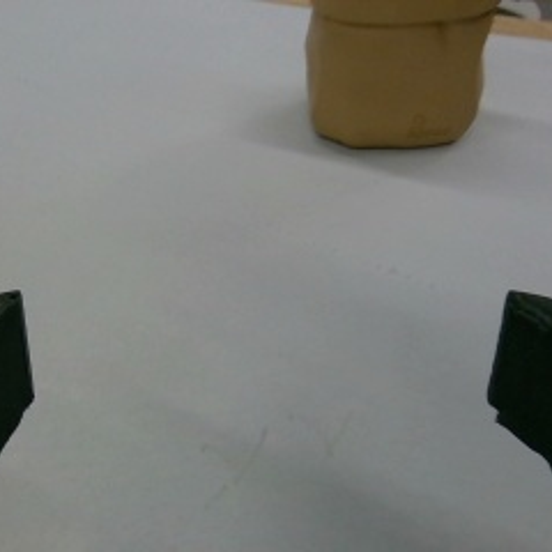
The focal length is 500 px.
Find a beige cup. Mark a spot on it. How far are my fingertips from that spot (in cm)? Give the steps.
Where the fingertips would meet: pixel (252, 304), depth ≈ 11.2 cm
Beige cup: pixel (392, 49), depth ≈ 20.1 cm
Ahead = object depth - fingertip depth = 20.1 - 11.2 = 8.9 cm
Right of the fingertips ≈ 6.3 cm
Down from the fingertips ≈ -9.8 cm
Distance = √(ahead² + right² + down²) = √(8.9² + 6.3² + (-9.8)²) = 14.7 cm
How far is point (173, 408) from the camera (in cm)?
14.8
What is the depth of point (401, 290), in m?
0.17
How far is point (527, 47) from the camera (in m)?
0.30
